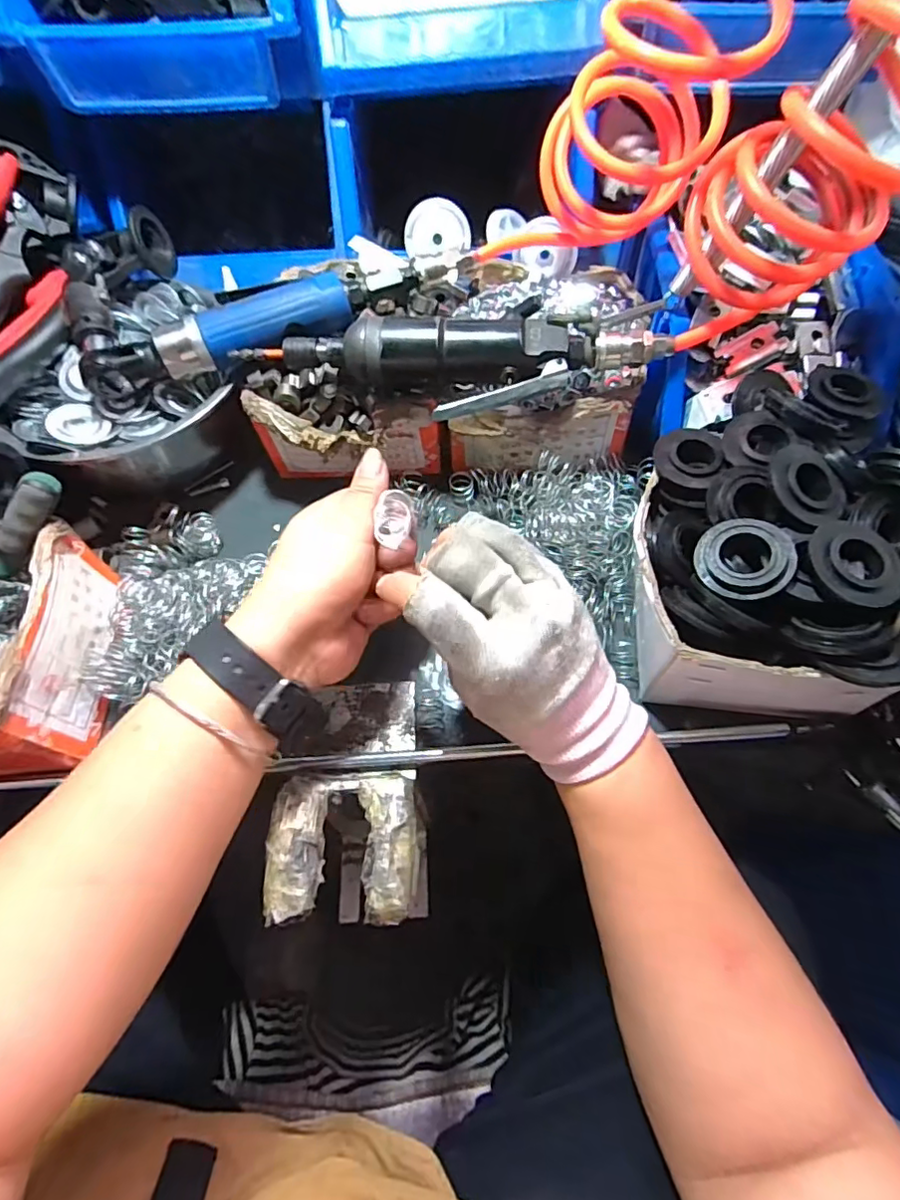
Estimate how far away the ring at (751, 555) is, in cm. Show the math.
Endpoints: (692, 560), (798, 560)
True size ~ 5.4 cm
Size in pixels = 798 - 692 = 106 px
Focal length ~ 560 px
Distance from the camera = focal length * true size / size in pixels = 560 * 5.4 / 106 = 28.5 cm
